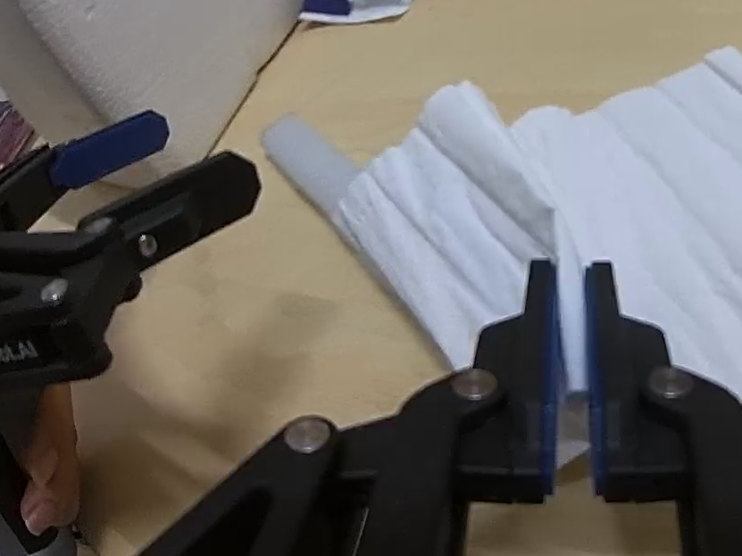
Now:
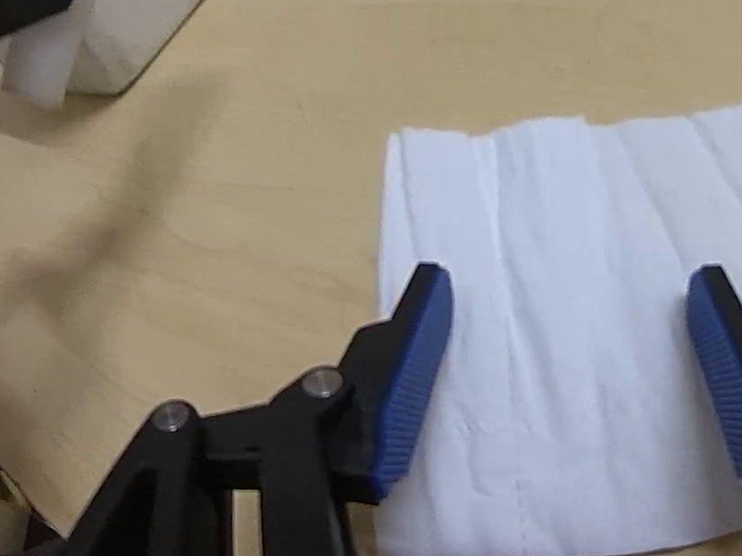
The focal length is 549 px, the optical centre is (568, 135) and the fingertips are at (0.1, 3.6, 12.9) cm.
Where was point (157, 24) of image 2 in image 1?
[206, 122]
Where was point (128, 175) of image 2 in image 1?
[190, 281]
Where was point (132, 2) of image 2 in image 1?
[177, 104]
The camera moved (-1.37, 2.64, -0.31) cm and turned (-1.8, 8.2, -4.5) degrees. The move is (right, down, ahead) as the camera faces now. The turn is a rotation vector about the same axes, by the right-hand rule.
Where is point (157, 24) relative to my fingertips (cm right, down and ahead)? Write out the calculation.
In image 1: (206, 122)
Lens distortion: too large to triangulate
Estimated depth: about 21.6 cm
Right of the camera: about -20.8 cm
Down from the camera: about -5.6 cm
From the fingertips = (right, down, depth) - fingertips = (-20.8, -5.6, 21.6) - (0.1, 3.6, 12.9) = (-20.9, -9.2, 8.7) cm
Between the fingers? no
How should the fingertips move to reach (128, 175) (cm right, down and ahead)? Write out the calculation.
In image 1: (190, 281)
Lens distortion: too large to triangulate
Estimated depth: about 16.7 cm
Right of the camera: about -17.7 cm
Down from the camera: about 1.6 cm
From the fingertips = (right, down, depth) - fingertips = (-17.7, 1.6, 16.7) - (0.1, 3.6, 12.9) = (-17.8, -2.0, 3.8) cm
Between the fingers? no
